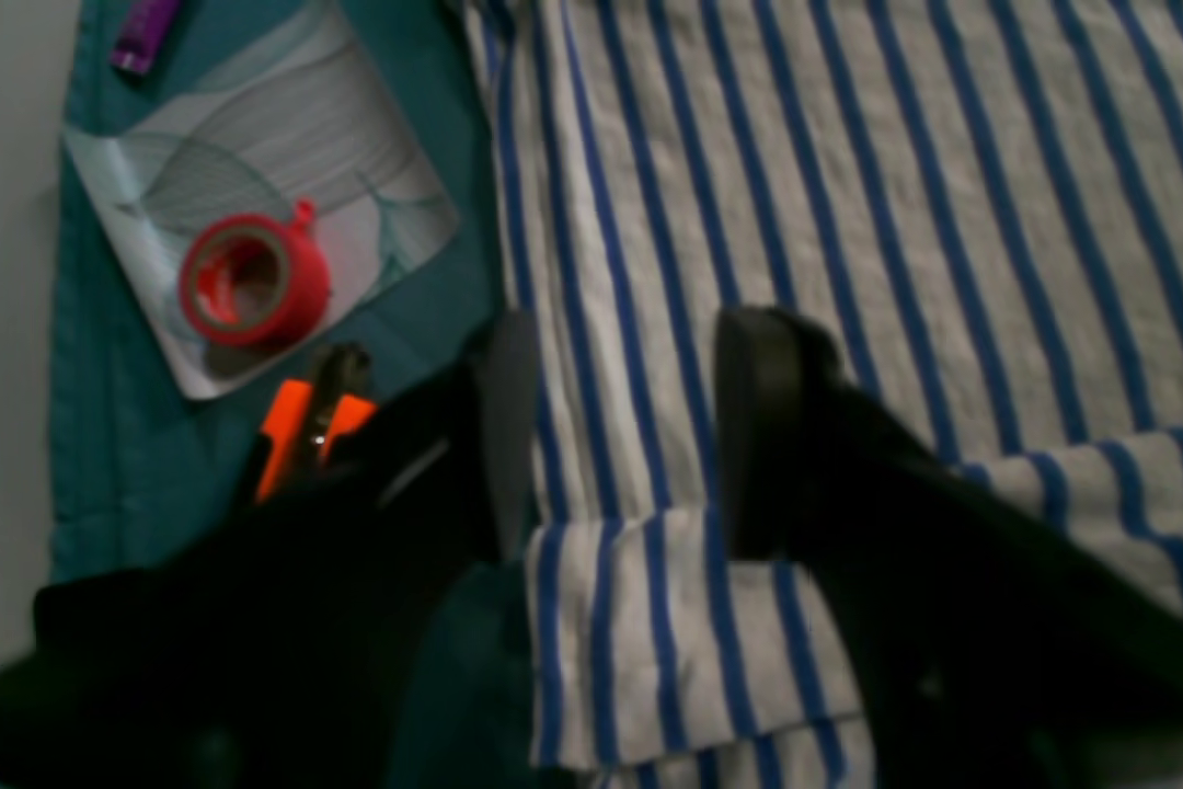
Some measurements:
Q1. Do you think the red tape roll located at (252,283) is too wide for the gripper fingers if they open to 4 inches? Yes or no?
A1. No

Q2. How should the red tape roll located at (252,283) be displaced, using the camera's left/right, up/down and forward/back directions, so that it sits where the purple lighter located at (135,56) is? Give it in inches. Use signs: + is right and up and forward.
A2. -2.3, 3.7, 0.6

